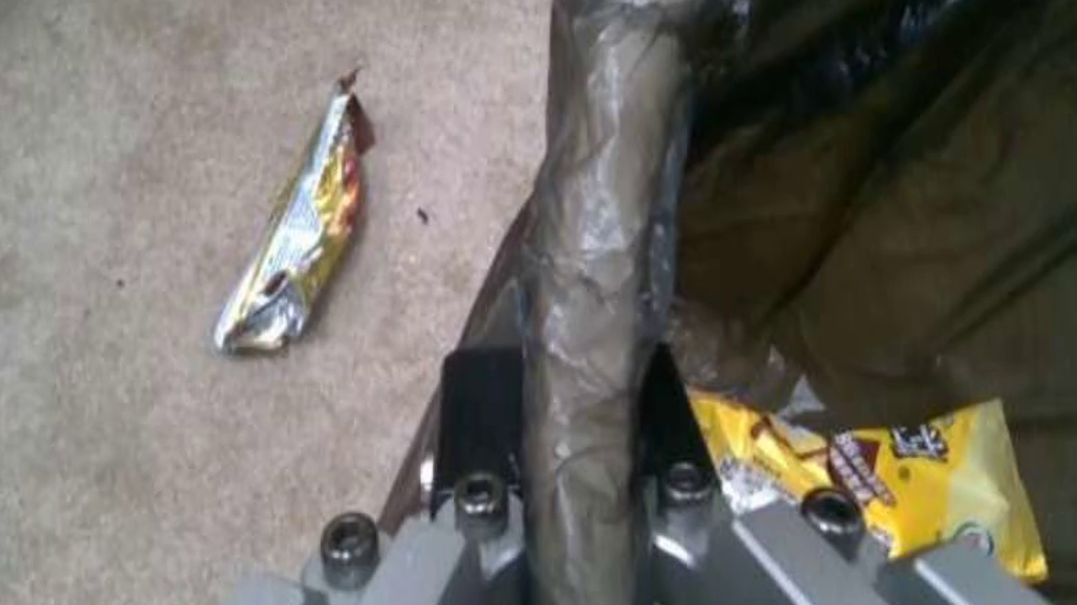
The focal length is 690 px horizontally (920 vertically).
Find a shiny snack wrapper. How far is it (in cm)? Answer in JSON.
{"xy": [314, 217], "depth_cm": 49.0}
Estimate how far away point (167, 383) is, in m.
0.443
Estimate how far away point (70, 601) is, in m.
0.371
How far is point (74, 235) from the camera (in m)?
0.500
